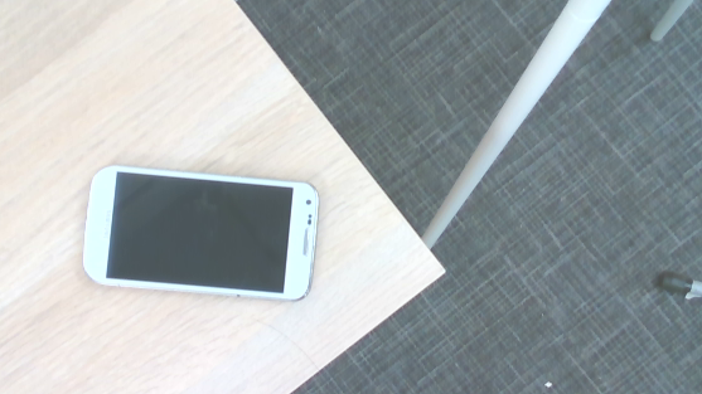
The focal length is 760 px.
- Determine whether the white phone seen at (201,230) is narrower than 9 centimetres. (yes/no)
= Yes
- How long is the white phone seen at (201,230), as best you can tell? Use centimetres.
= 13.1
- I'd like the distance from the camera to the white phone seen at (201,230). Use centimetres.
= 43.6
